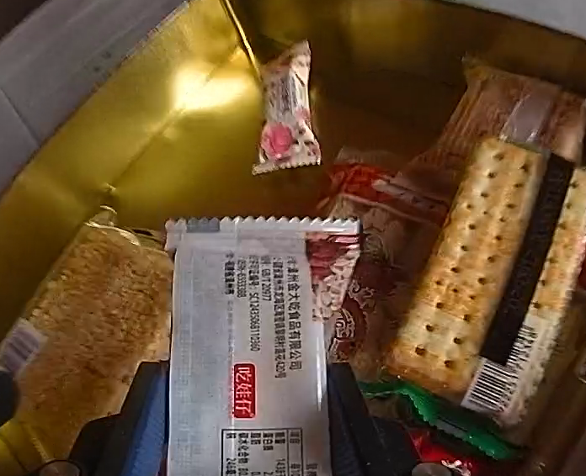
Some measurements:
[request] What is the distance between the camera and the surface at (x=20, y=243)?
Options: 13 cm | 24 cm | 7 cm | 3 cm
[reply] 24 cm
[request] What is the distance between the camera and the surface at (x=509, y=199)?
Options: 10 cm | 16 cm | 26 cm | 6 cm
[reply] 16 cm
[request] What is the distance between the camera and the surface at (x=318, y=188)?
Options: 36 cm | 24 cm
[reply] 24 cm
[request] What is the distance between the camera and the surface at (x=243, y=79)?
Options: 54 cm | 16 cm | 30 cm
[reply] 30 cm
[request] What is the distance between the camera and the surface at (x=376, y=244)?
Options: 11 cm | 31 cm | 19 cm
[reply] 19 cm
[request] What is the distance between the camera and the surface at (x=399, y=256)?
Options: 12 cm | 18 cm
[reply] 18 cm
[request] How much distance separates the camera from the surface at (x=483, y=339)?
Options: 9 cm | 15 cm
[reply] 15 cm
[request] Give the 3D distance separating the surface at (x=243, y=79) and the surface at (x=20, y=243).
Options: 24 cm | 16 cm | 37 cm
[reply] 16 cm
